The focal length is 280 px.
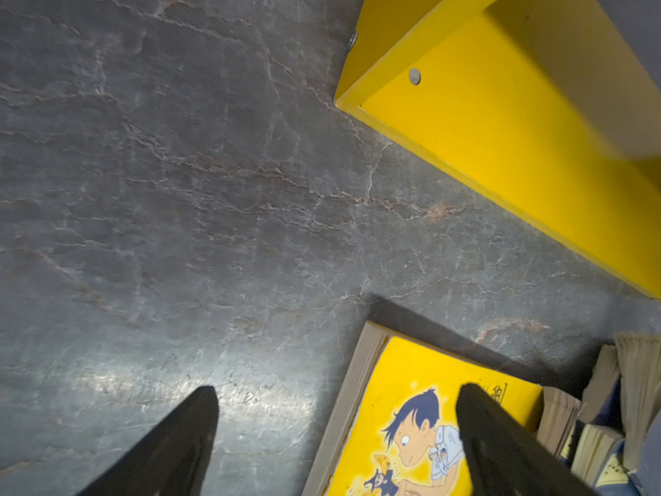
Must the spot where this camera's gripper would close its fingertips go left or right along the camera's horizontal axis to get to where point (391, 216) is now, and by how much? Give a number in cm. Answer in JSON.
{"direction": "right", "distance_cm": 4.3}

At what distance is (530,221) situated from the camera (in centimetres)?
25.2

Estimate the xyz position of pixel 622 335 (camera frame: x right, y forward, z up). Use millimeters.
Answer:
(317, 301, -88)

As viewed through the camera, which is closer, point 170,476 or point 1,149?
point 170,476

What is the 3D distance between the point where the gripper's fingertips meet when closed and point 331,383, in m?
0.099

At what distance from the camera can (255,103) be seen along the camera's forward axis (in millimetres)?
154

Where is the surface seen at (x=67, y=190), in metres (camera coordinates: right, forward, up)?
(-0.118, 0.126, 0.024)

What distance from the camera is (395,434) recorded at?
190mm

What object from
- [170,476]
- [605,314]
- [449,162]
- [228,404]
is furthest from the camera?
[605,314]

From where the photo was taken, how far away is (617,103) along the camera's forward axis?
285mm

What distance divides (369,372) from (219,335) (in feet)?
0.298

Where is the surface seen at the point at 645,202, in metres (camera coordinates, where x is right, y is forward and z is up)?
(0.371, 0.323, 0.050)

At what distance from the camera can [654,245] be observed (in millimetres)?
339

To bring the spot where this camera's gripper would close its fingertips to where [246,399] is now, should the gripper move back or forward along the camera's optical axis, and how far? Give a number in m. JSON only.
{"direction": "forward", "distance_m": 0.071}

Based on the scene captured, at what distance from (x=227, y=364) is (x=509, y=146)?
0.834 feet

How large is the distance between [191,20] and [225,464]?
22.5 centimetres

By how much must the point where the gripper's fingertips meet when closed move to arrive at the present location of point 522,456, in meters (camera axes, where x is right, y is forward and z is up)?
(0.045, -0.030, 0.004)

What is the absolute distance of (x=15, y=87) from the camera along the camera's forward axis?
0.381 ft

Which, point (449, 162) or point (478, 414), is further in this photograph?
point (449, 162)

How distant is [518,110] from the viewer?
22.4 cm

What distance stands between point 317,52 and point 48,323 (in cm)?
18.8

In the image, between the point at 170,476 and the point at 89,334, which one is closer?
the point at 170,476

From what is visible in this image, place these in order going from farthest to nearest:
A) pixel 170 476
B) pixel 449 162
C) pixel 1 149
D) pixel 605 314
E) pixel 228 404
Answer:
pixel 605 314, pixel 449 162, pixel 228 404, pixel 1 149, pixel 170 476

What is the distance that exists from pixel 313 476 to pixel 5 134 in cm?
23.0

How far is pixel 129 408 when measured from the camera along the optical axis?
5.61 inches

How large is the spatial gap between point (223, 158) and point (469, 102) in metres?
0.176

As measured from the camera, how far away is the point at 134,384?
0.142m
